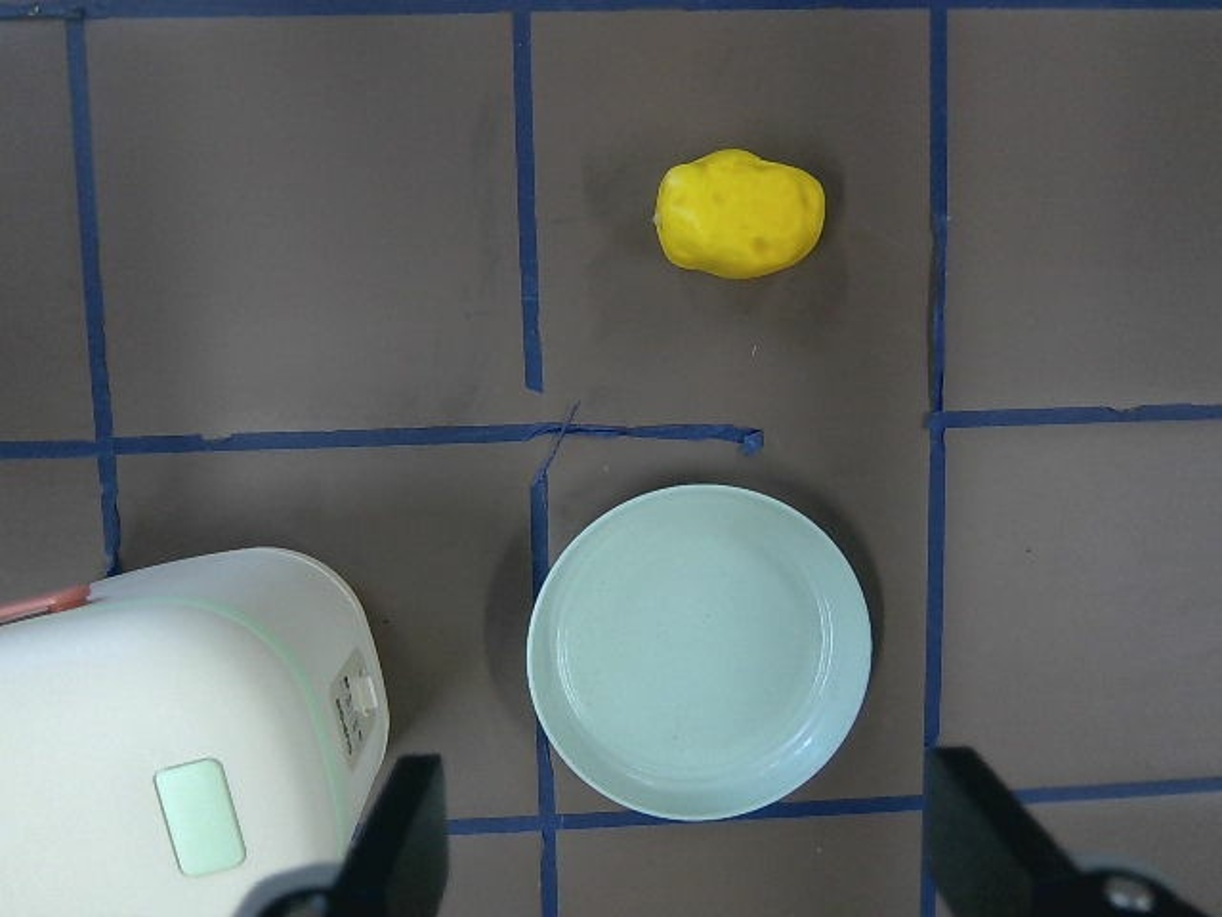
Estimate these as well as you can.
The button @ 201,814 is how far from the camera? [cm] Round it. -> 34 cm
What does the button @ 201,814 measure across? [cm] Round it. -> 3 cm
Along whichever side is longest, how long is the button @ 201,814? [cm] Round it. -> 4 cm
